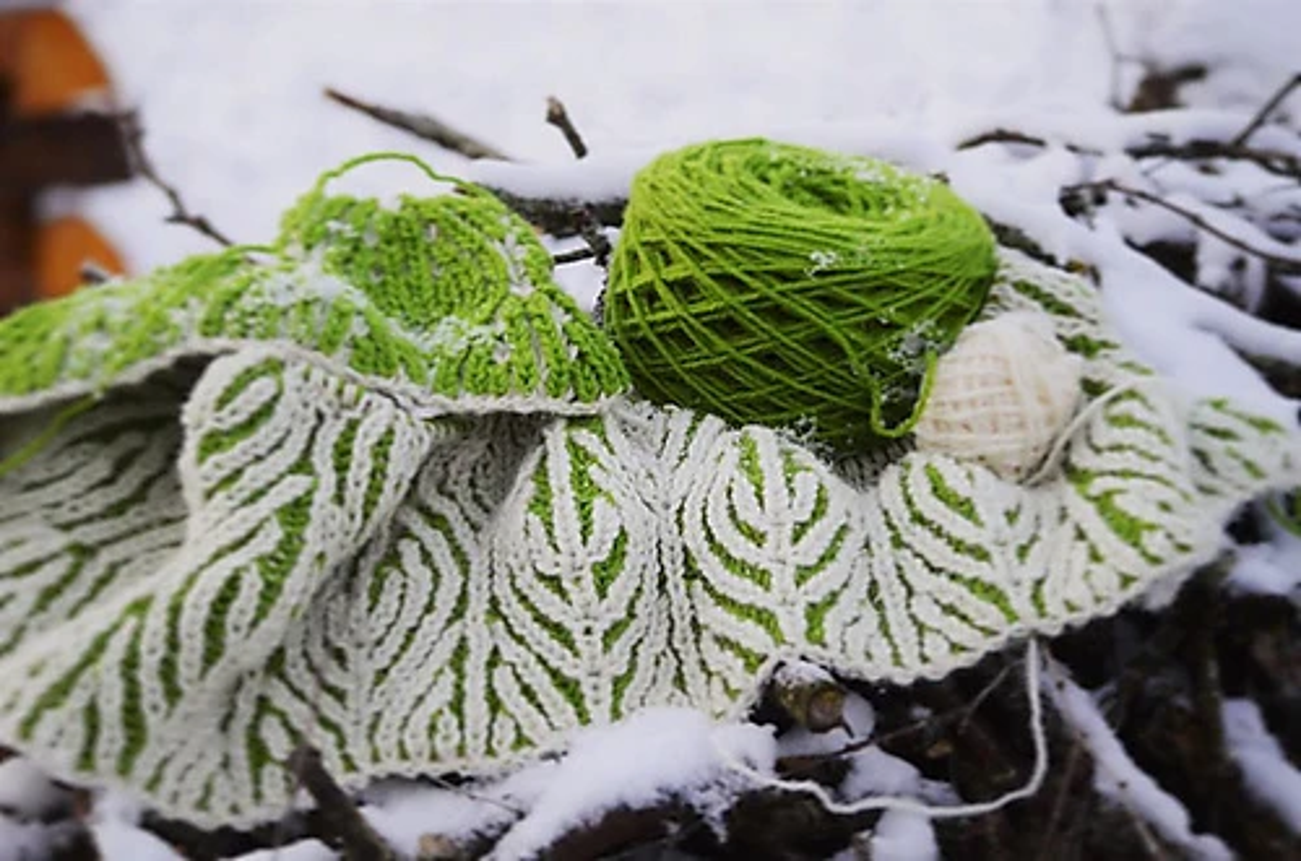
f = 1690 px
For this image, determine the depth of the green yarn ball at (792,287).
0.504 m
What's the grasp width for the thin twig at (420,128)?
0.009 m
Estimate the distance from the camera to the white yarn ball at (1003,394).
0.492 m
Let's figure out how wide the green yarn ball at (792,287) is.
0.114 m
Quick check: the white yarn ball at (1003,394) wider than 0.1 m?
No
